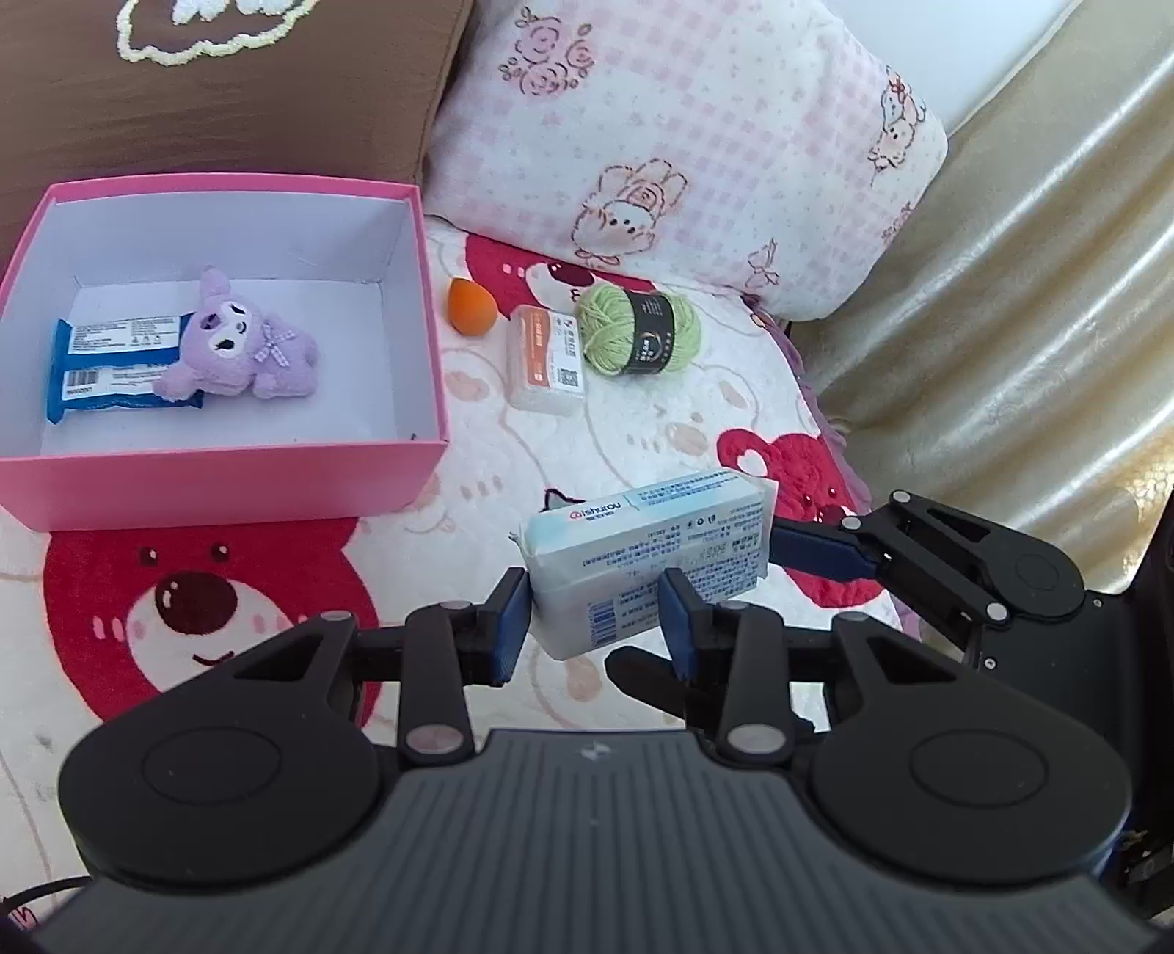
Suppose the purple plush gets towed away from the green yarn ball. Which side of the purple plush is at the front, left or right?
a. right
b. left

b. left

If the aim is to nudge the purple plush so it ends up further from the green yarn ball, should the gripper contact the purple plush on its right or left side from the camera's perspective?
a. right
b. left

a. right

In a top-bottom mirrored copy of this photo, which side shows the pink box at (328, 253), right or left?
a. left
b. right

a. left

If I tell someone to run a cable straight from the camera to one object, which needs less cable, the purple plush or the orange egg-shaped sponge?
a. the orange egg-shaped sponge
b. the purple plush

b. the purple plush

